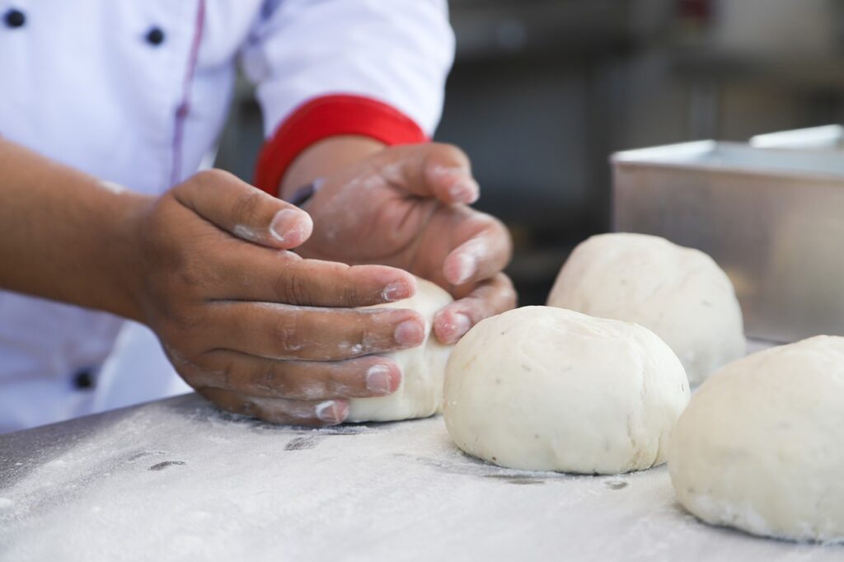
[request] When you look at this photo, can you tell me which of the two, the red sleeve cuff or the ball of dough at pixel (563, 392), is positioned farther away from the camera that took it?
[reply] the red sleeve cuff
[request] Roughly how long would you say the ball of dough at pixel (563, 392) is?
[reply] ~4.4 inches
